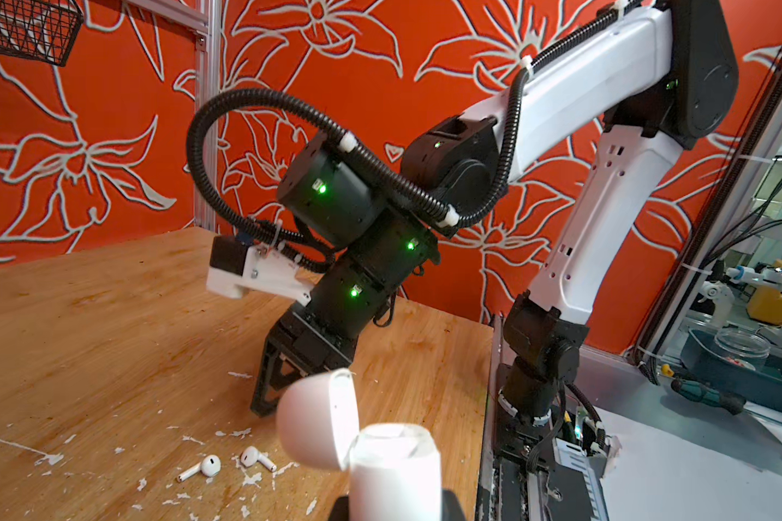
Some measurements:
- width of the lid at <318, 420> in scene: 2 centimetres
- depth at the charging case at <395, 486>: 7 centimetres
- the lid at <318, 420> z-depth: 8 centimetres
